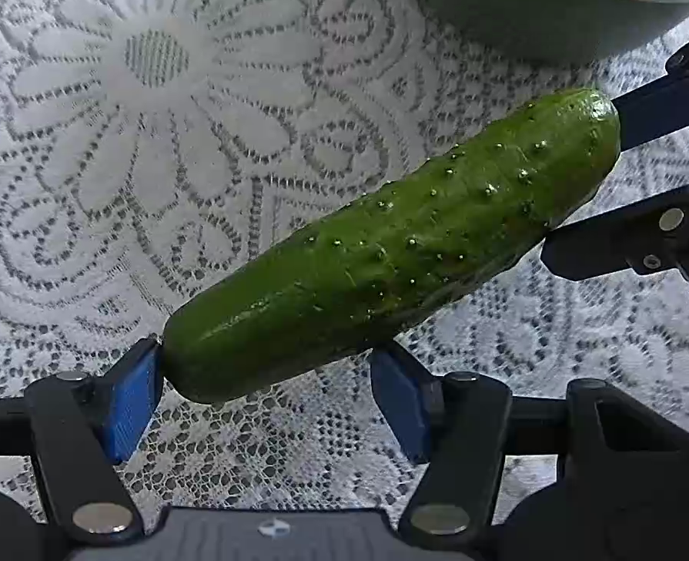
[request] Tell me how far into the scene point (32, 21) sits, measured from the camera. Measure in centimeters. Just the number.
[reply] 24.6
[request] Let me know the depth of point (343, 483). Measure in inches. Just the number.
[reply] 8.0
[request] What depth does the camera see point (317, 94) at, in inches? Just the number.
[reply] 9.5
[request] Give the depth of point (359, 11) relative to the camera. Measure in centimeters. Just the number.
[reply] 25.6
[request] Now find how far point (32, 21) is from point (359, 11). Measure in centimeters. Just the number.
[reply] 17.1
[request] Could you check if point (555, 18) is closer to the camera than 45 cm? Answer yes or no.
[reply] yes
